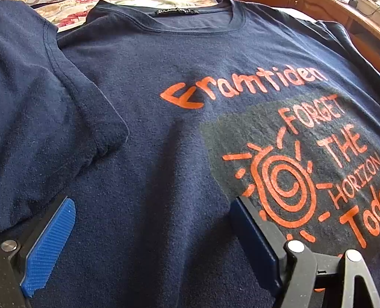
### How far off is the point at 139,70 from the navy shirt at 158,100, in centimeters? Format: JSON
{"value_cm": 3.9}

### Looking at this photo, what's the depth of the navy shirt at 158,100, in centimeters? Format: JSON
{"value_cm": 15.7}

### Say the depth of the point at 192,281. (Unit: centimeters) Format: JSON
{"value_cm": 9.6}

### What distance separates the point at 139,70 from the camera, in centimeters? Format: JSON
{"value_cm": 17.4}

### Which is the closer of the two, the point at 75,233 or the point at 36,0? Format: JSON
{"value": "point at 75,233"}

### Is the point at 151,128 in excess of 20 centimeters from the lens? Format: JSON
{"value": false}

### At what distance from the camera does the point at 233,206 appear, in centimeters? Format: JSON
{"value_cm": 11.3}

